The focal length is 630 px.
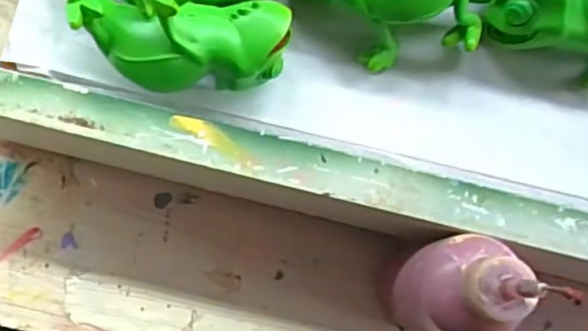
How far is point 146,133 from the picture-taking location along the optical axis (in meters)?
0.224

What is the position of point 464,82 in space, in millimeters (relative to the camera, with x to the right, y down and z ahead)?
(76, -37, 297)

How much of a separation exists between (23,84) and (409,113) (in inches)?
6.53

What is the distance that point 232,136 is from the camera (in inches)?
9.00

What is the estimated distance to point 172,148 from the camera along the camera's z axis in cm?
22.5

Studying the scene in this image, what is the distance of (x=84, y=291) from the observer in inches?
10.34

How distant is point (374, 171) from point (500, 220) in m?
0.049

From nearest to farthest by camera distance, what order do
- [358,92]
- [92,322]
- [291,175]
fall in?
[291,175]
[92,322]
[358,92]

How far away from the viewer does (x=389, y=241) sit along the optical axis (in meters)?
0.277

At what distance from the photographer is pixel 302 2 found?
0.291 meters

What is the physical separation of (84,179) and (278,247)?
0.297 feet

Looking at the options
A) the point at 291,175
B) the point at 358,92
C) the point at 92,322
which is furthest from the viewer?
the point at 358,92

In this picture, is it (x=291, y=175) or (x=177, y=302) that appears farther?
(x=177, y=302)

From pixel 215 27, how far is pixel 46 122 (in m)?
0.073

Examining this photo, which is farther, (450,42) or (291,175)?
(450,42)

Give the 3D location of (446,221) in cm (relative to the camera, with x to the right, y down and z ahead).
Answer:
(5.4, 2.0, 23.4)

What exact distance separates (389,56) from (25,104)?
0.505 feet

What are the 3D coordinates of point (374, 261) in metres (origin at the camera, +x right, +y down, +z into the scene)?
(0.034, 0.042, 0.278)

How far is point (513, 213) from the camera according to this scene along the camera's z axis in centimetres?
23.9

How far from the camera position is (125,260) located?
26.8 centimetres

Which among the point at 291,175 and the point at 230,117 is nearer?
the point at 291,175

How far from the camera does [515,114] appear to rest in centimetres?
30.4

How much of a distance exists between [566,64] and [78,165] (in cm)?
22.4
